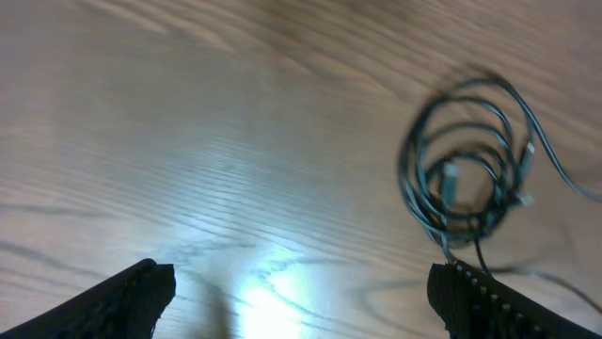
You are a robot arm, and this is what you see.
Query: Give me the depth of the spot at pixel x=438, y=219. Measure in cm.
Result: 33.9 centimeters
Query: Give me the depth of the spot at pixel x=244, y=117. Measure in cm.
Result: 29.7 centimeters
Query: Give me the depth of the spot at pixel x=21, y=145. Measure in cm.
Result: 28.1 centimeters
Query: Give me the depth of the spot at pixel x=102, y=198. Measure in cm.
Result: 29.8 centimeters
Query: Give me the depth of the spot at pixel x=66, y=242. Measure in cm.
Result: 30.2 centimeters
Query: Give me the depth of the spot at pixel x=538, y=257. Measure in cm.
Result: 36.4 centimeters
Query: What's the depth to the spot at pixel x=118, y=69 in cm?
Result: 27.7 centimeters
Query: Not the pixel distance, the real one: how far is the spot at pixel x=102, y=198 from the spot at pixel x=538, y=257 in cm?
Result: 49.0 centimeters
